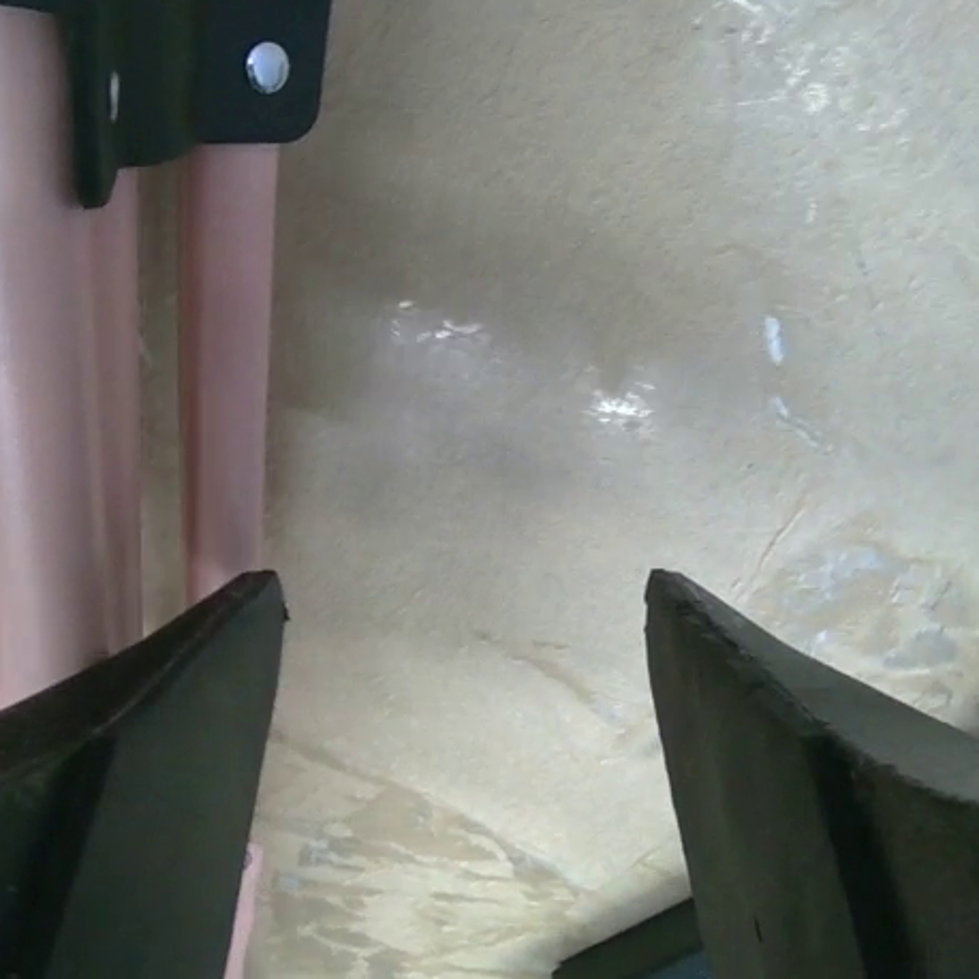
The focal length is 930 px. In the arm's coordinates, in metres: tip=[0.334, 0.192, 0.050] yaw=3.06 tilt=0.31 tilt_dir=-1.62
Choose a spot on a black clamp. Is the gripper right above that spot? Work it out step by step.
Black clamp: at (189, 26)
Where the gripper would land: (460, 507)
Offset right in the image ≈ -0.028 m
Offset up in the image ≈ 0.089 m
Image right, in the arm's axes = (cos(yaw), sin(yaw)) = (cos(3.06), sin(3.06)) = (-0.997, 0.082)
Image up, in the arm's axes = (-sin(yaw), cos(yaw)) = (-0.082, -0.997)
Move = offset right × image right + offset up × image up = -0.028 × (-0.997, 0.082) + 0.089 × (-0.082, -0.997) = (0.021, -0.091) m
Goal = tip + move = (0.334, 0.192) + (0.021, -0.091) = (0.355, 0.101) m
Length of the move = √(0.021² + (-0.091)²) = 0.093 m
Lined up (within 0.02 m)? 0.093 ≥ 0.02, so no
